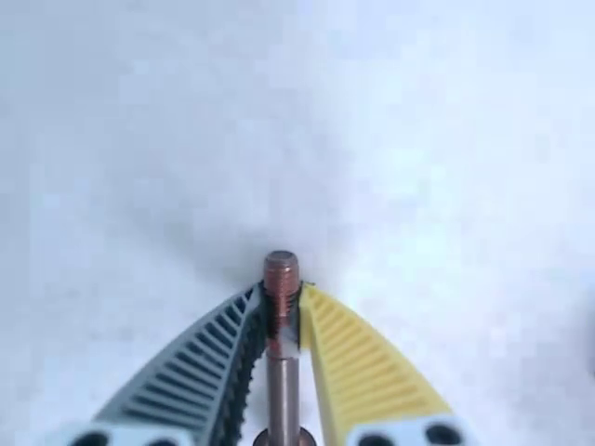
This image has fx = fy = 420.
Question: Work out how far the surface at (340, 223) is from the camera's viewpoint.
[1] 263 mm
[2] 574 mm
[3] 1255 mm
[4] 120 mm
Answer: [4]

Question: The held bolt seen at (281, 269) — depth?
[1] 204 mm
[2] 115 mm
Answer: [2]

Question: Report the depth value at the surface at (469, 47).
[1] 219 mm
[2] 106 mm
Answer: [2]

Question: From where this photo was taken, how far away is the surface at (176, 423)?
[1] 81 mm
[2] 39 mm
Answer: [1]

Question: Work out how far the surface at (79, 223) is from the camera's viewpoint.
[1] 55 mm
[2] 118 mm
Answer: [2]

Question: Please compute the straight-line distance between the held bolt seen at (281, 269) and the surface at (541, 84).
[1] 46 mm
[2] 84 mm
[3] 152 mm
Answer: [2]

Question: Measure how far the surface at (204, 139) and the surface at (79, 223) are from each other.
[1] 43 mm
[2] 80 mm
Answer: [1]

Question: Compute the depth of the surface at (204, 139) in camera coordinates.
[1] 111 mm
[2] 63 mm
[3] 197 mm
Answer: [1]

